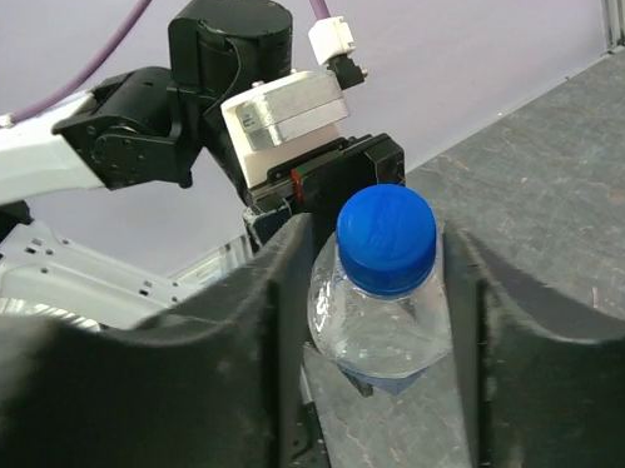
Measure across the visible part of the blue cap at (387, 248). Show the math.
Physical size ≈ 3.3 cm
Endpoints: (387, 184), (387, 297)
Apparent size = 297 - 184 = 113 px
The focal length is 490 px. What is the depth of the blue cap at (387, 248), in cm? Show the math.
Depth = focal length * physical size / apparent size = 490 * 3.3 / 113 = 14.3 cm
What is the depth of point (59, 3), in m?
0.594
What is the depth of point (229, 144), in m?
0.313
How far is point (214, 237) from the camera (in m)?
0.825
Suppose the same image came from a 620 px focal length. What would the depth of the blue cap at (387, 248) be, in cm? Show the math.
Depth = focal length * physical size / apparent size = 620 * 3.3 / 113 = 18.1 cm
